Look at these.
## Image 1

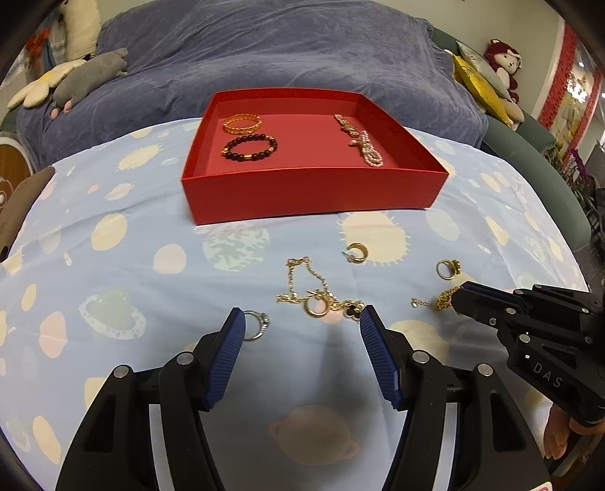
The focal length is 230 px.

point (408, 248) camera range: 8 in
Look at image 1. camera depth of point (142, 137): 10 in
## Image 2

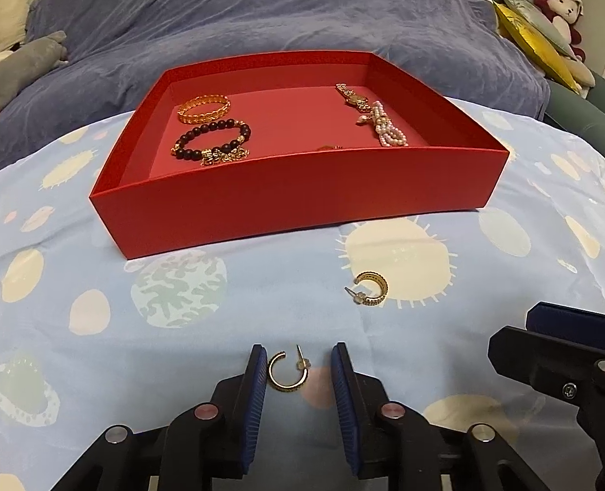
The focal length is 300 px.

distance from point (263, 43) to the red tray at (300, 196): 27 in
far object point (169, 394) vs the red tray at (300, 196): the red tray at (300, 196)
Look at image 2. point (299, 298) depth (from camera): 6 in
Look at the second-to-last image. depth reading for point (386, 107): 28 in
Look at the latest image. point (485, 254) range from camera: 7 in
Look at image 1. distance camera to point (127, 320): 5 in
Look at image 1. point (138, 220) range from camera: 7 in
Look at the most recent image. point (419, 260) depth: 6 in
